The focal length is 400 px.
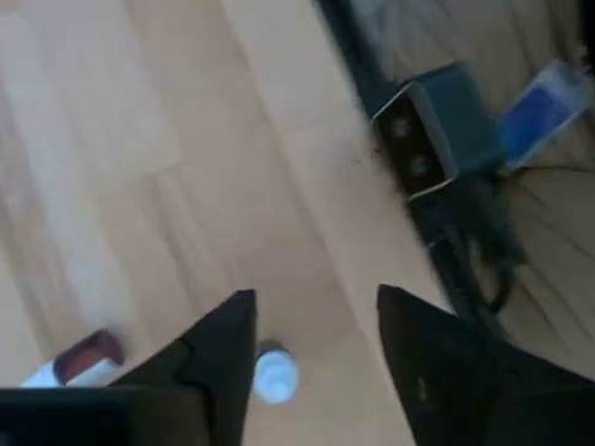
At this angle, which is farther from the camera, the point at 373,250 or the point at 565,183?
the point at 565,183

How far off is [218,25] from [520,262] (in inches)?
6.93

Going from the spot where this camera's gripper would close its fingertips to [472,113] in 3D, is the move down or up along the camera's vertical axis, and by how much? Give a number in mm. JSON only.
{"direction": "up", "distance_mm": 61}

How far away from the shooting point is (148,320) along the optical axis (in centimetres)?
17.9

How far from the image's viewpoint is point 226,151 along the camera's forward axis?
0.19 m

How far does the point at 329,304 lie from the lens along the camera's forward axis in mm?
188

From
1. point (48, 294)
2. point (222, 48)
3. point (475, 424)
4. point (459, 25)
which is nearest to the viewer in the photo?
point (475, 424)

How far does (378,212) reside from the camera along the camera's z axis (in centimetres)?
19.6

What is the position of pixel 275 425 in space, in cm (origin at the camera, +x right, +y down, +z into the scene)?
(-1.0, 9.1, 17.9)

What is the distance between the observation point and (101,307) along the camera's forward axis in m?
0.18

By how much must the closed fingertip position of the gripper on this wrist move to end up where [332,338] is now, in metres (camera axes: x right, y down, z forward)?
(0.012, 0.034, 0.077)

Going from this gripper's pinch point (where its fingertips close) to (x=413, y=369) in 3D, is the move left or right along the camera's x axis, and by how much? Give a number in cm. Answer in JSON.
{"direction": "right", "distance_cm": 2.0}

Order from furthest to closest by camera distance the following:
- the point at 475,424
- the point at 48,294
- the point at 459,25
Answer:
the point at 459,25 > the point at 48,294 > the point at 475,424

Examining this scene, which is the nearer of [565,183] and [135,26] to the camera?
[135,26]

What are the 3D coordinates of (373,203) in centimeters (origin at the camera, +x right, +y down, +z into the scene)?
(3.6, -0.9, 19.7)

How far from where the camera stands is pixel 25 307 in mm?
173

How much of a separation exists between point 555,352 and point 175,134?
219 mm

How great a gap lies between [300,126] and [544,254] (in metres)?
0.14

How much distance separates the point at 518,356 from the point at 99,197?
176 mm

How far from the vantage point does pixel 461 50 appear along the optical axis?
0.713ft

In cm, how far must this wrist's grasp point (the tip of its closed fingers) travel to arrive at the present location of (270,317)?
8.1

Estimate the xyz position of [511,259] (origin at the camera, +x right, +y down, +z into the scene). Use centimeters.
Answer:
(8.8, 1.5, 16.9)

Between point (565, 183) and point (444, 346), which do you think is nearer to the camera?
point (444, 346)

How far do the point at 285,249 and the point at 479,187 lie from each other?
3.38 inches

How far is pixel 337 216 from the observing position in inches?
7.64

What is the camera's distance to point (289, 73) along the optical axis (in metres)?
0.20

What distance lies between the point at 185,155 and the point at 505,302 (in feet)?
0.55
